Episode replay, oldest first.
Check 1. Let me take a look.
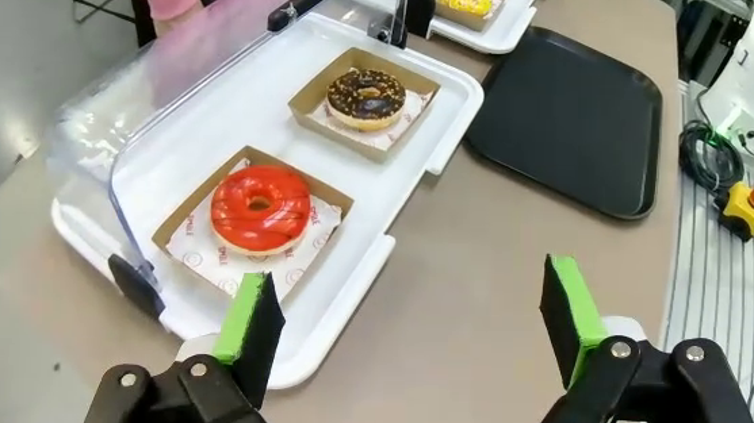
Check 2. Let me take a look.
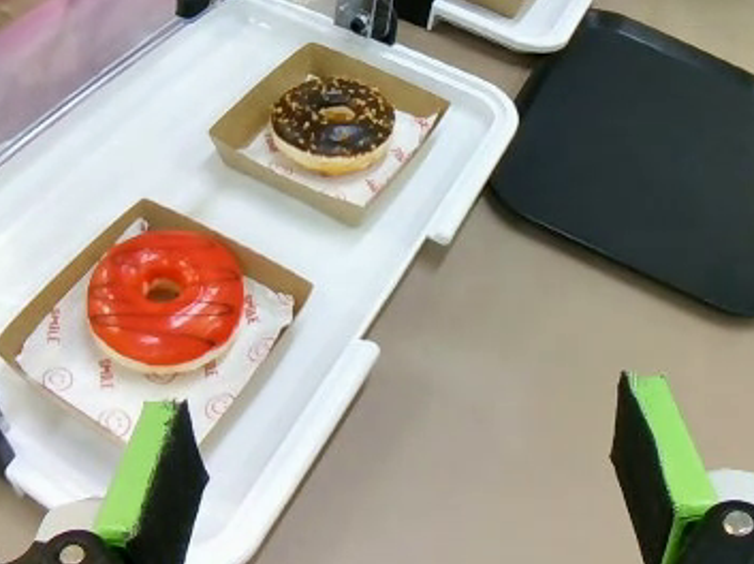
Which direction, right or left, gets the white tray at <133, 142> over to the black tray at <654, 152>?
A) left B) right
B) right
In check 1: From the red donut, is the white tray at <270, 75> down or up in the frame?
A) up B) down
A) up
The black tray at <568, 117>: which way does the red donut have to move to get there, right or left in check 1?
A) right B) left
A) right
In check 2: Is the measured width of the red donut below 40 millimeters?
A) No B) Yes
A) No
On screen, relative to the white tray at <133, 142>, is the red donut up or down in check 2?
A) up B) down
B) down
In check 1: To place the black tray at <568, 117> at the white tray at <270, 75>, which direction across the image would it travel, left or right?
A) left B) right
A) left
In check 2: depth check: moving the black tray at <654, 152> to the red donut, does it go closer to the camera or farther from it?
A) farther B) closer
B) closer
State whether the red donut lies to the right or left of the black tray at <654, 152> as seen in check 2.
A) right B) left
B) left
